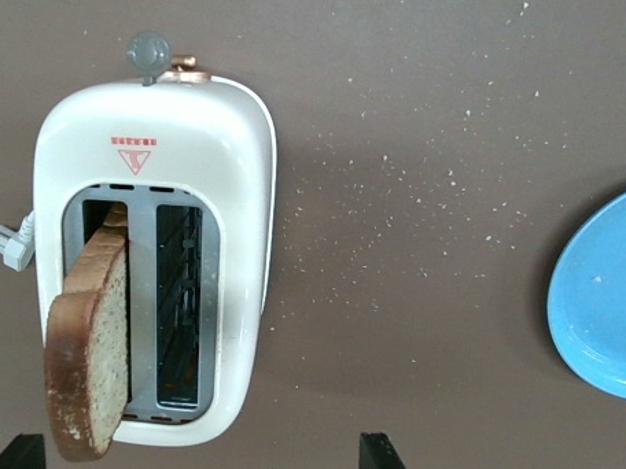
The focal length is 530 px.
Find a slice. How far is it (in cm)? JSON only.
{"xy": [85, 347], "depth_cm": 23.6}
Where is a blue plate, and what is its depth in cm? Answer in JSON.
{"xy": [610, 299], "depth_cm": 43.7}
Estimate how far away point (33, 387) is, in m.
0.52
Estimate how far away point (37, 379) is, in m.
0.52
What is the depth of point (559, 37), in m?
0.39
